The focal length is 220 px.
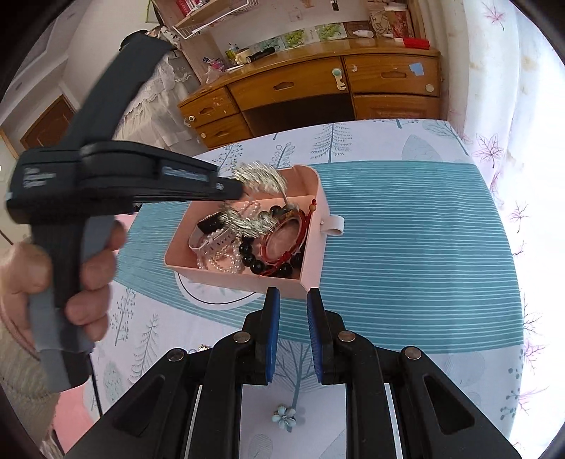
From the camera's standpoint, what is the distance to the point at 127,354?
225mm

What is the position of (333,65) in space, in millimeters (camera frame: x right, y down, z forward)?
(144, -617, 558)

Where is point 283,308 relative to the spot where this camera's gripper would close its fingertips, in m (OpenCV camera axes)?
(-0.009, 0.026, 0.069)

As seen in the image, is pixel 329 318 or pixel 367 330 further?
pixel 367 330

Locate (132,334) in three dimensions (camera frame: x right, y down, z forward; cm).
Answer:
(-24.2, 14.0, 24.1)

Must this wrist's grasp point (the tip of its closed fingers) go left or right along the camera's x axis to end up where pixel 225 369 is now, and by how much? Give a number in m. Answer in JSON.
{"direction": "left", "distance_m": 0.022}

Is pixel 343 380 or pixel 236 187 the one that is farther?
pixel 236 187

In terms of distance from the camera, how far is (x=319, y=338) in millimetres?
77

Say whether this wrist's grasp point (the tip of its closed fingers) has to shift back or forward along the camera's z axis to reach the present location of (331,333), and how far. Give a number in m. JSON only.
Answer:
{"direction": "back", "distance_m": 0.049}

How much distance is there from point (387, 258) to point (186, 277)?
22.6cm

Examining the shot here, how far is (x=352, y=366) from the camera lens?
0.06 m

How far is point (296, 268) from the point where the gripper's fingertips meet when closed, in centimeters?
7.9

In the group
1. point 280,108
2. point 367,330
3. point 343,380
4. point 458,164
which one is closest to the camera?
point 343,380

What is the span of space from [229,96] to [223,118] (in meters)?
0.14

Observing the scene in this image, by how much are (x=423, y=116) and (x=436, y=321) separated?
31.67 inches

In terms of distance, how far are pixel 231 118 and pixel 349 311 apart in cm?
102.2

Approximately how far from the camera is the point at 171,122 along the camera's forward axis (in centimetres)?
94.6

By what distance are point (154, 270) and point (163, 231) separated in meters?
0.08

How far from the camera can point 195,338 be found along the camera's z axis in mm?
209

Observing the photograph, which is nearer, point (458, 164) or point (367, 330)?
point (367, 330)

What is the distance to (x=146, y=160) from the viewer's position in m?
0.07

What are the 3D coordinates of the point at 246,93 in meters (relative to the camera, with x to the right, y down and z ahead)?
(-0.193, -0.635, 0.750)

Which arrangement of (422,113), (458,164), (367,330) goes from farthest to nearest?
(422,113)
(458,164)
(367,330)

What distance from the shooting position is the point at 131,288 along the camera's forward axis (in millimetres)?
295

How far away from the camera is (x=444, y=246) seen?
0.17 metres

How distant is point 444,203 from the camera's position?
0.20 metres

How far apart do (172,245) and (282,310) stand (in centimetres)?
15.6
